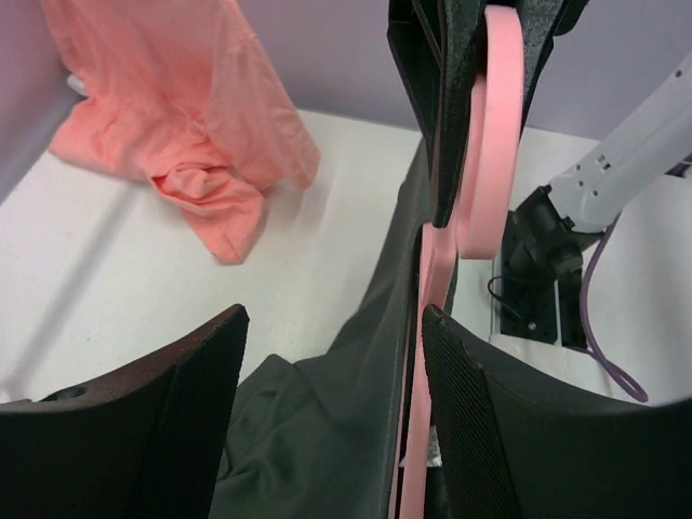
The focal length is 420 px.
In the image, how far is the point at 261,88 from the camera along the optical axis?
0.458 meters

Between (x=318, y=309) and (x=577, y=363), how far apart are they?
33.2 cm

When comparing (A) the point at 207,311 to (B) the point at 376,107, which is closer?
(A) the point at 207,311

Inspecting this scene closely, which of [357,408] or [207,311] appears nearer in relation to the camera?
[357,408]

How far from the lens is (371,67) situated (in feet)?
2.266

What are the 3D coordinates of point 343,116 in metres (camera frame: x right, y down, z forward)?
(-0.017, -0.259, 0.744)

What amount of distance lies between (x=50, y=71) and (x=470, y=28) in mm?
826

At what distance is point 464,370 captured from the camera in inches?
3.60

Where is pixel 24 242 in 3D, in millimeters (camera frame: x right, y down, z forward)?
(-446, -27, 565)

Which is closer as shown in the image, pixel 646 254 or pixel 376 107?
pixel 646 254

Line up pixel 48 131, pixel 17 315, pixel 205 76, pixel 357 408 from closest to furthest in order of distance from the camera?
pixel 357 408, pixel 17 315, pixel 205 76, pixel 48 131

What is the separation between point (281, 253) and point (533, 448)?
53.8 cm

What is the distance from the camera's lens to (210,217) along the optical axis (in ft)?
1.928

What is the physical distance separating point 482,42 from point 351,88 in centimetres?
69.1

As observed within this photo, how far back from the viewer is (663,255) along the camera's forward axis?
61.4cm

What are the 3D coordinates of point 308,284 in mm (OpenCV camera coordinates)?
(-59, 29, 560)

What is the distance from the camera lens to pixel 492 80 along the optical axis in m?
0.071

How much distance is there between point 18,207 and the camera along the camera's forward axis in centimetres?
59.4

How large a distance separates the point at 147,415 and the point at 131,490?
13 mm

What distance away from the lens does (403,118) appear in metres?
0.752

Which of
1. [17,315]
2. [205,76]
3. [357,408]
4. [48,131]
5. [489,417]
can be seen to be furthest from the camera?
[48,131]

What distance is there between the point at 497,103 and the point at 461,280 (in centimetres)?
52.6

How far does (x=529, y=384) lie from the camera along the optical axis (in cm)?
7.7
